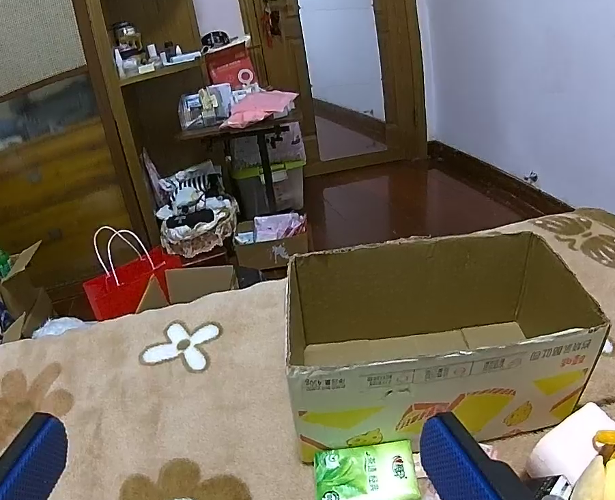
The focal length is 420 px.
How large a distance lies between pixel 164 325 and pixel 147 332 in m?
0.023

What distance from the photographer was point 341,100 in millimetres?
2084

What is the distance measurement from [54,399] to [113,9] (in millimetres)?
1376

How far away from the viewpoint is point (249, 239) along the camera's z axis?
135.4 cm

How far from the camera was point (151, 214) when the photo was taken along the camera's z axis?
134.9 centimetres

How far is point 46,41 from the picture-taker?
0.984 m

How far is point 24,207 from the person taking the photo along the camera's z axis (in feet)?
4.069

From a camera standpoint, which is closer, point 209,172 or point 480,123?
point 209,172

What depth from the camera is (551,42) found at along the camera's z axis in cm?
128.7

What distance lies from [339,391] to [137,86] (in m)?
1.430

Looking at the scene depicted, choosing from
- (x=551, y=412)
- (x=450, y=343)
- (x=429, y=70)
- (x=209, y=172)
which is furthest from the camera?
(x=429, y=70)

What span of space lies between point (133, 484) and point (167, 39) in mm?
1468

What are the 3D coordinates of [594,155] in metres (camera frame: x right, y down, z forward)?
(1.080, -0.376, 1.280)

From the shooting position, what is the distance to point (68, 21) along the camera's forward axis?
0.986m

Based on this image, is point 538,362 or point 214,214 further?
point 214,214

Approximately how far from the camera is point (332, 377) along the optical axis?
250 millimetres

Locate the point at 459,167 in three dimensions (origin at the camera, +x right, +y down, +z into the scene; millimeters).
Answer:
(818, -450, 2126)

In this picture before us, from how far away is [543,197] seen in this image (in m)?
1.590

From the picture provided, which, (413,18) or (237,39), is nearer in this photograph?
(237,39)

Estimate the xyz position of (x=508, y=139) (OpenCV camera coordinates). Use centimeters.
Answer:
(92.8, -51.8, 172.8)

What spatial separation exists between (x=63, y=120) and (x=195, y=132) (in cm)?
46.3

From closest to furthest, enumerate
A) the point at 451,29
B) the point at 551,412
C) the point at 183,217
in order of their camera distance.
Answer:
the point at 551,412 → the point at 183,217 → the point at 451,29

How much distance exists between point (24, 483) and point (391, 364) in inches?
8.43
